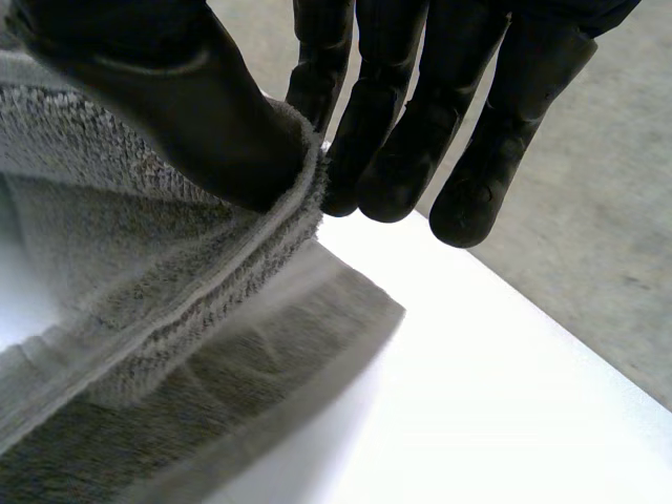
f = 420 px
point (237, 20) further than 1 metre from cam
No.
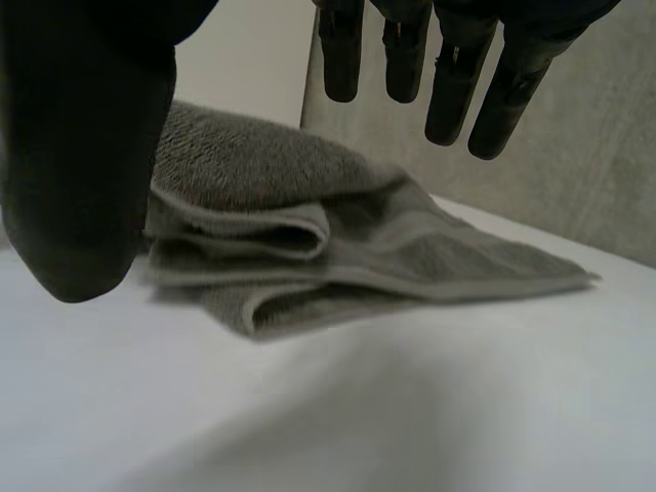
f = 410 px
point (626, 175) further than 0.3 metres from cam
Yes.
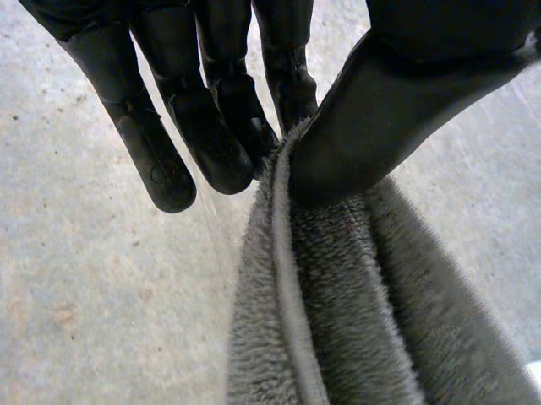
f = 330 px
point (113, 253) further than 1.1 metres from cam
No.
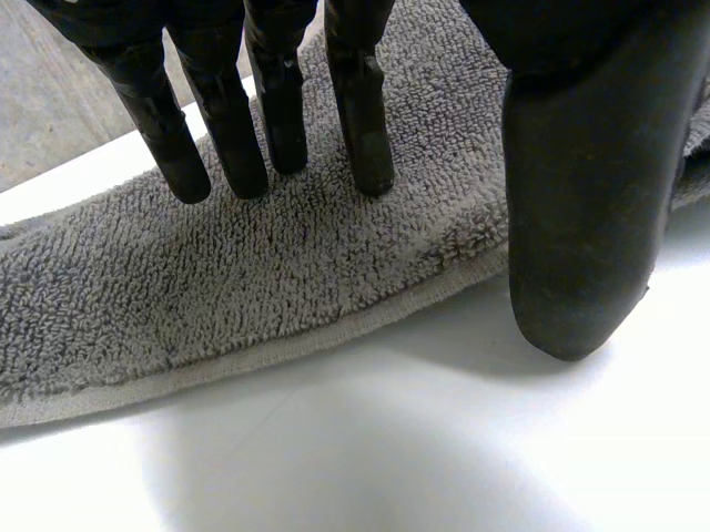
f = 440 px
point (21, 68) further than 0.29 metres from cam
Yes.
